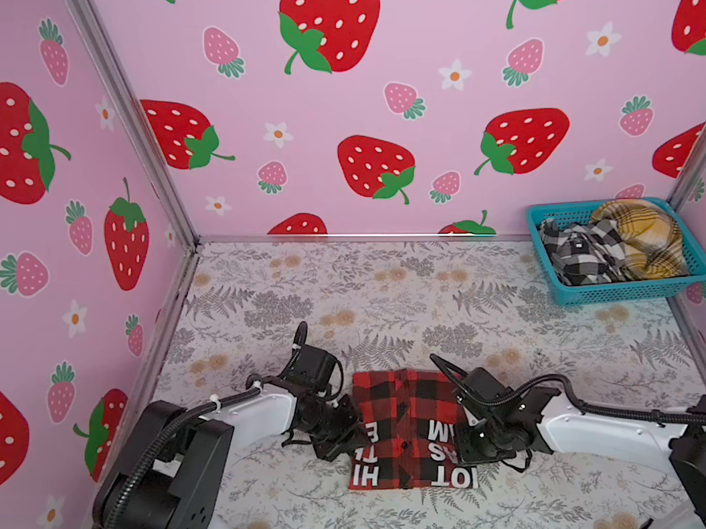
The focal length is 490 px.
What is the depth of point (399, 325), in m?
1.07
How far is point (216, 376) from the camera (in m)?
0.99
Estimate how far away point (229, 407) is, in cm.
55.4
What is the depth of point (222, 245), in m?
1.22
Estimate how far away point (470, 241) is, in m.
1.24
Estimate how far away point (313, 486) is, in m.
0.86
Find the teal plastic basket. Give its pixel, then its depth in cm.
(699, 271), 106.3 cm
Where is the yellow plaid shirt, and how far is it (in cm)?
(650, 242), 108.4 cm
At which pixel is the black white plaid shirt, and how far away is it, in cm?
(591, 253), 107.4 cm
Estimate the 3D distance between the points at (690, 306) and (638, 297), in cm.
15.3
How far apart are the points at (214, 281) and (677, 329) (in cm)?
105.2
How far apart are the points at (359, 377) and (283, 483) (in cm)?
23.7
